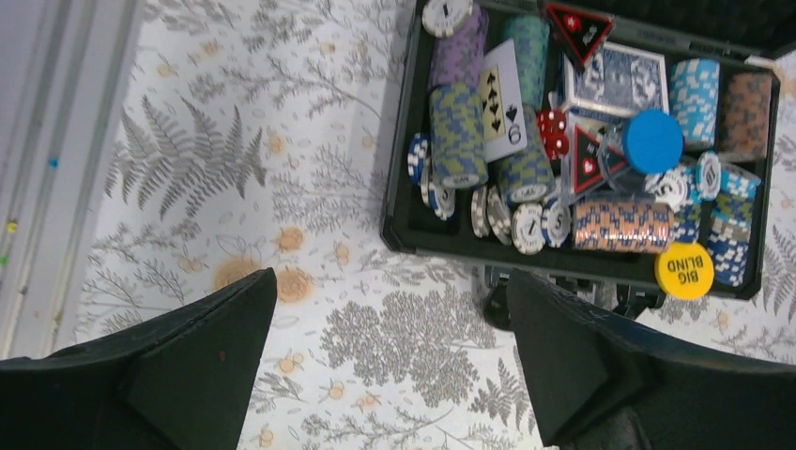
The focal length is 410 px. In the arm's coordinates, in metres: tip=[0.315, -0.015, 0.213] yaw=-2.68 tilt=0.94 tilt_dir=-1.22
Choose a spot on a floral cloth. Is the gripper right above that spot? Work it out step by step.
Floral cloth: pixel (247, 177)
Where the gripper would land: (361, 265)
Gap right in the image ~ -0.095 m
Gap up in the image ~ 0.074 m
Image right, in the arm's axes = (cos(yaw), sin(yaw)) = (cos(-2.68), sin(-2.68)) = (-0.895, -0.445)
Image up, in the arm's axes = (-sin(yaw), cos(yaw)) = (0.445, -0.895)
Move = gap right * image right + gap up * image up = -0.095 * (-0.895, -0.445) + 0.074 * (0.445, -0.895) = (0.118, -0.024) m
New position = tip + move = (0.315, -0.015) + (0.118, -0.024) = (0.433, -0.039) m
Distance to move = sqrt(0.118**2 + (-0.024)**2) = 0.120 m
Lined up (within 0.02 m)? 0.120 >= 0.02, so no
